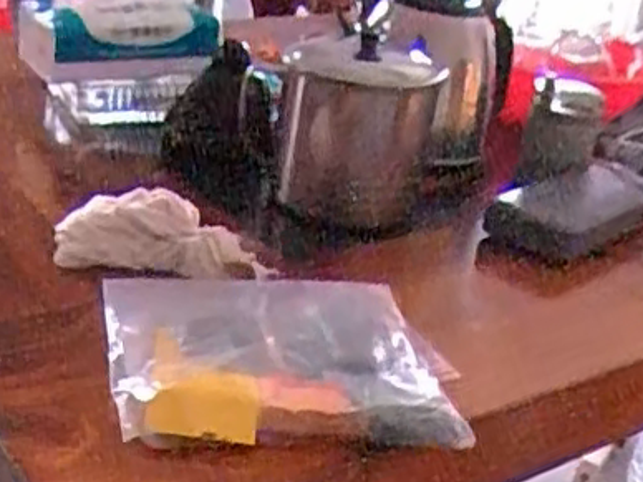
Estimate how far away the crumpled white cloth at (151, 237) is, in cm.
61.8
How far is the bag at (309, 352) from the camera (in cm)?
52.4
